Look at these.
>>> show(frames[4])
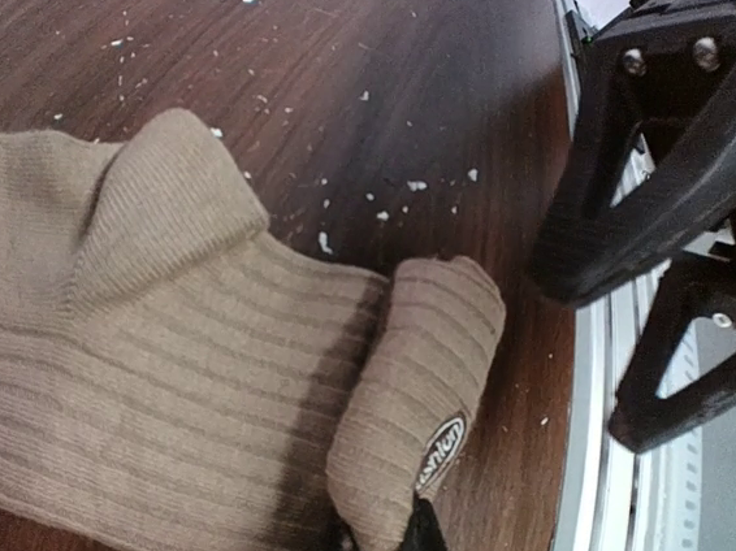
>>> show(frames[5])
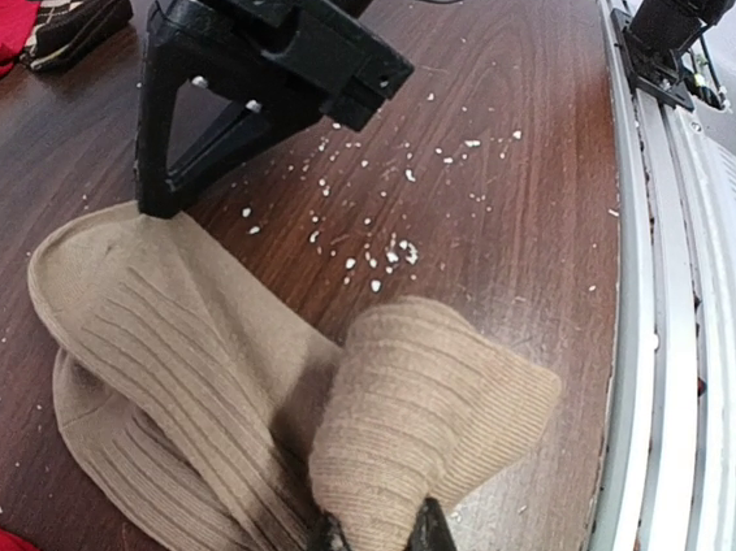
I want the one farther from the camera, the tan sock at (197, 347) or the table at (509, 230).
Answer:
The table.
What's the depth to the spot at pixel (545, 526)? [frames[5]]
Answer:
~0.123m.
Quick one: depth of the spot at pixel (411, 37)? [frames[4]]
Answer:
~0.190m.
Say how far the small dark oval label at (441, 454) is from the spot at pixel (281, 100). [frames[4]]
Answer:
~0.116m.
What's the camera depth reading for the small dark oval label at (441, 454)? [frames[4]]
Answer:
~0.090m.
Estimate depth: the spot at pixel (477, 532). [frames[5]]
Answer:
~0.120m.
